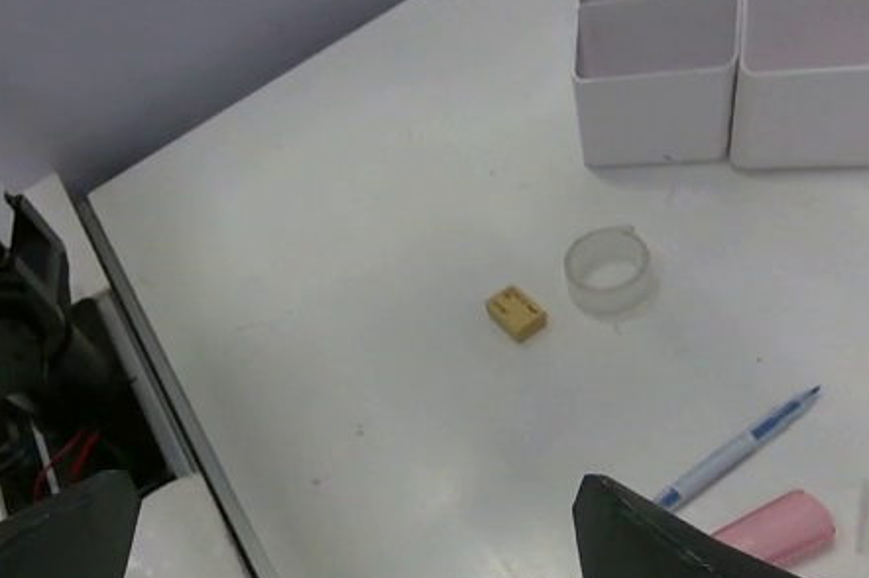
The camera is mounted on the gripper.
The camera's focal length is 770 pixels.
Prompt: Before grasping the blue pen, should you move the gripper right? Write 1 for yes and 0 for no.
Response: 1

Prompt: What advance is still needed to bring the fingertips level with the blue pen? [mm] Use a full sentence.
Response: The forward distance from the fingertips along the gripper's axis to the blue pen is 156 millimeters.

